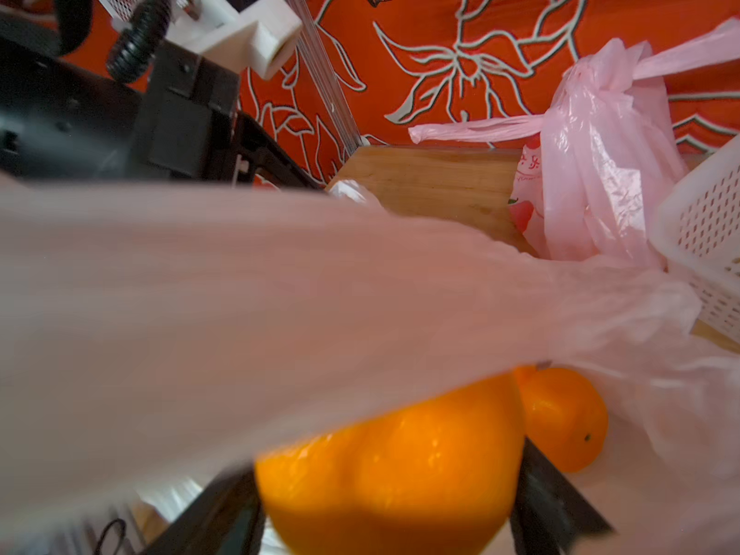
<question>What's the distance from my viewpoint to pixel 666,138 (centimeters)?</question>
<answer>It's roughly 29.2 cm from the lens.</answer>
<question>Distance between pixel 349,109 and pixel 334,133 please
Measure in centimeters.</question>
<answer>approx 6.4 cm</answer>
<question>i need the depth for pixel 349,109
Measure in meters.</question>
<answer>Maybe 0.722 m.</answer>
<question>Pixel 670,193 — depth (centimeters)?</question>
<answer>I'd estimate 25.6 cm.</answer>
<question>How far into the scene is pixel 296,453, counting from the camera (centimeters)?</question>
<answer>Pixel 296,453 sits about 7.4 cm away.</answer>
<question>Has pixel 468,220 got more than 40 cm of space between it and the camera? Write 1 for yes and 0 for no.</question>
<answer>1</answer>
